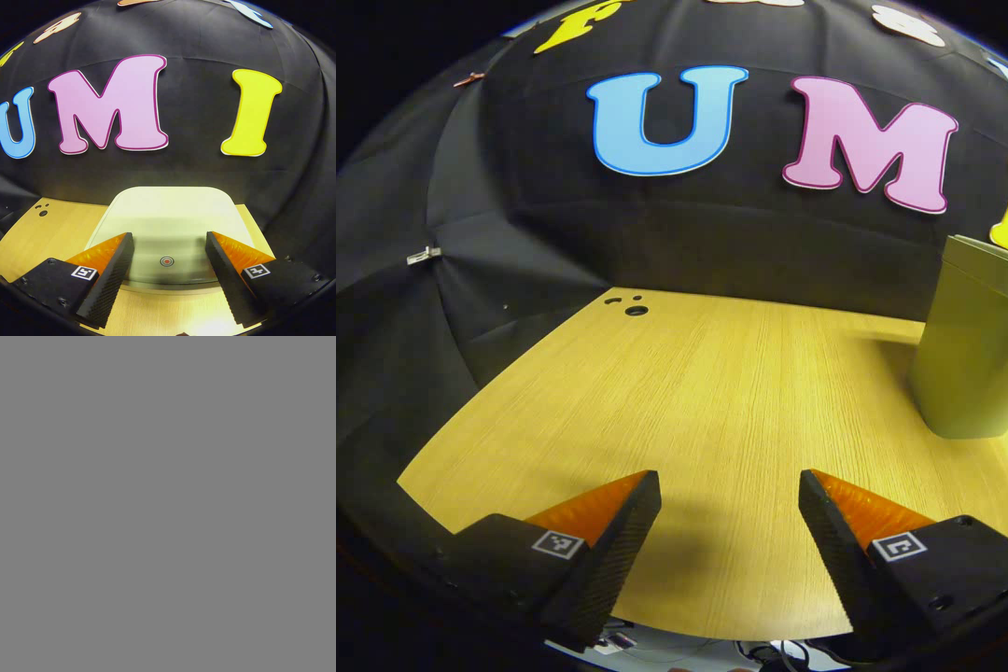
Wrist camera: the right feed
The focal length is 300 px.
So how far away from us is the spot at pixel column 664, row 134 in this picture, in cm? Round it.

46 cm

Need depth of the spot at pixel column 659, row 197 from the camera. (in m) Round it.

0.55 m

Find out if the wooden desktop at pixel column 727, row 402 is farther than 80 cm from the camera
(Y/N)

N

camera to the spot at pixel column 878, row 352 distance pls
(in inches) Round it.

19 in

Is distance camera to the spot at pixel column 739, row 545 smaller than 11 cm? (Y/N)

N

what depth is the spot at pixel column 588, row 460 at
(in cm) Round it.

31 cm

